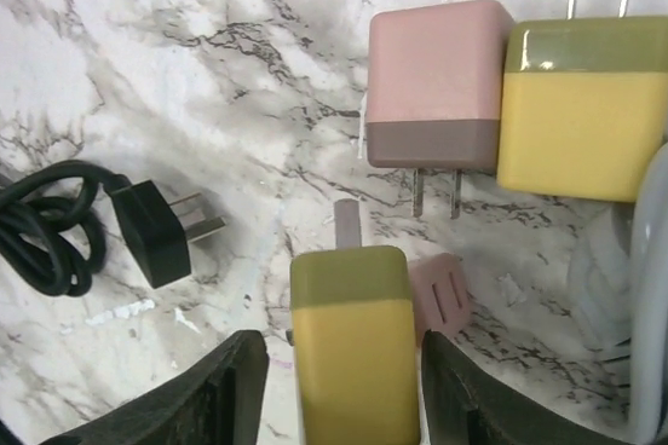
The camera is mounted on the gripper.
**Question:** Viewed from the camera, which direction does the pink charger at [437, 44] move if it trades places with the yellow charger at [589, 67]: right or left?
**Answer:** Right.

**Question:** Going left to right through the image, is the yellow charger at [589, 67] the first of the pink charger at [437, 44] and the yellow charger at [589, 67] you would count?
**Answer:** No.

